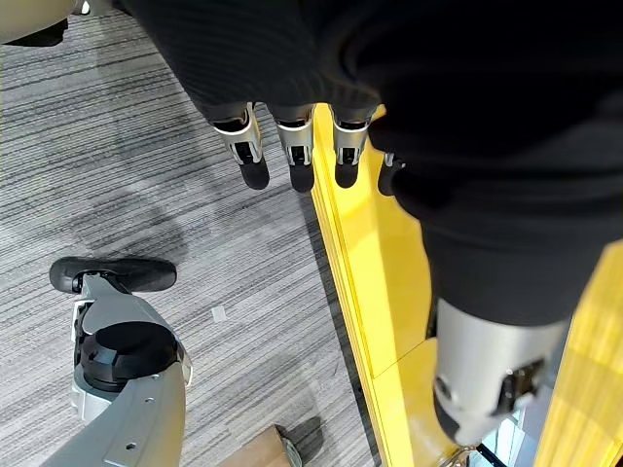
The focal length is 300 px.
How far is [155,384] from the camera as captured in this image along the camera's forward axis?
25.5 centimetres

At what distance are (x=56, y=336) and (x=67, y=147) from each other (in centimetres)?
34.1

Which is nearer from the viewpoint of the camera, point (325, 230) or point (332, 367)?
point (325, 230)

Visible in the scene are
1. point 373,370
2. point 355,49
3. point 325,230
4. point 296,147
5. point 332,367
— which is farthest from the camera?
point 332,367

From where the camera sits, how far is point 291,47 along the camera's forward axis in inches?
2.45

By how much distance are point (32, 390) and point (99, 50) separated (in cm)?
61.8

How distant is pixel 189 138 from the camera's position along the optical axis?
57.5 centimetres

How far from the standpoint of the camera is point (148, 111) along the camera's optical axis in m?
0.540

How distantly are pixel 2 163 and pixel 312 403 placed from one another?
2.813ft

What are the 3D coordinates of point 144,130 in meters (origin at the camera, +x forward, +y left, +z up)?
(0.545, 0.309, 0.214)

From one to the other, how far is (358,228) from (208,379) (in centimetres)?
50.8

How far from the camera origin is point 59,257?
53.7 cm

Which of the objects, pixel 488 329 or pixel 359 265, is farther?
pixel 359 265

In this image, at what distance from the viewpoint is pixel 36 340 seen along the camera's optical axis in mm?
551

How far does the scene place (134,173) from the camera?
553mm

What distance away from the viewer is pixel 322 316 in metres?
0.821

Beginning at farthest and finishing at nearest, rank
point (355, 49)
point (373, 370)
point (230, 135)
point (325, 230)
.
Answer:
point (373, 370) → point (325, 230) → point (230, 135) → point (355, 49)

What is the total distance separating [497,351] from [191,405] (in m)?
0.802

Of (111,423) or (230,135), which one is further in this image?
(111,423)

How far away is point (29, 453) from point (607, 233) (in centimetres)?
90.9

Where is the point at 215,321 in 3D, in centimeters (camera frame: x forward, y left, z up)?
(68.8, 23.1, -15.9)

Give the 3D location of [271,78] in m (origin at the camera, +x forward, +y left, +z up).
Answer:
(0.074, 0.011, 0.042)

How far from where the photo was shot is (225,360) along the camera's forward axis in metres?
0.723
